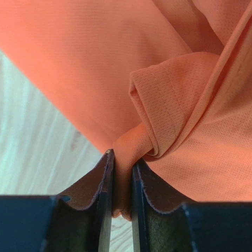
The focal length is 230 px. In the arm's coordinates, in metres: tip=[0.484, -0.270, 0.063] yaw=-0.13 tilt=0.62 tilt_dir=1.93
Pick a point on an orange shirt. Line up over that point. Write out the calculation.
Orange shirt: pixel (238, 131)
Spot straight below the gripper: (140, 134)
Error right in the image ≈ 0.068 m
Error up in the image ≈ 0.022 m
Image right, in the arm's axes = (cos(yaw), sin(yaw)) = (cos(-0.13), sin(-0.13)) = (0.992, -0.130)
Image up, in the arm's axes = (-sin(yaw), cos(yaw)) = (0.130, 0.992)
Move = error right × image right + error up × image up = 0.068 × (0.992, -0.130) + 0.022 × (0.130, 0.992) = (0.070, 0.013) m
New position = tip + move = (0.484, -0.270) + (0.070, 0.013) = (0.554, -0.257) m
Distance to move = √(0.070² + 0.013²) = 0.071 m
Already lined up (within 0.02 m)? 0.071 ≥ 0.02, so no
